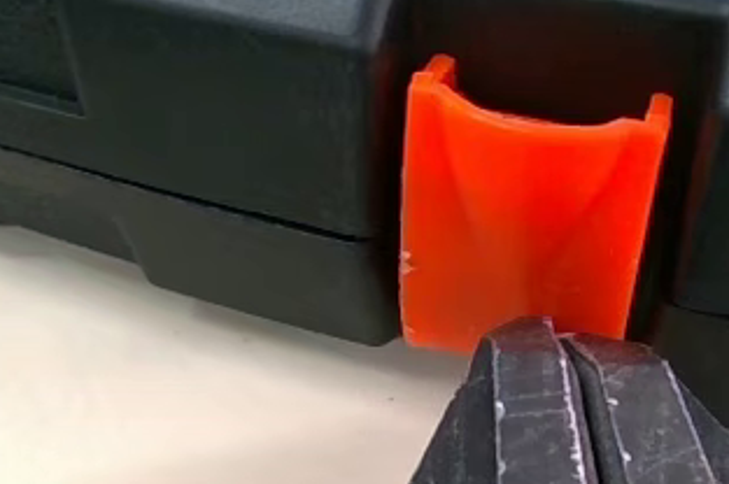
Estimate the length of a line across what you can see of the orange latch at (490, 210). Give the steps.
Physical size ≈ 2.7 cm
Opposite edges: (401, 195), (646, 238)
Size in pixels = √((646 - 401)² + (238 - 195)²) = 249 px
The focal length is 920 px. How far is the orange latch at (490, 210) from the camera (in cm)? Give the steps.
Distance from the camera = focal length × physical size / size in pixels = 920 × 2.7 / 249 = 10.0 cm
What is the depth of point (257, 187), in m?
0.111
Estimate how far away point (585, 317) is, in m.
0.099
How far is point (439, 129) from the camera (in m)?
0.094
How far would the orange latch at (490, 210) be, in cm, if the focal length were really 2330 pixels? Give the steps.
Distance from the camera = focal length × physical size / size in pixels = 2330 × 2.7 / 249 = 25.3 cm
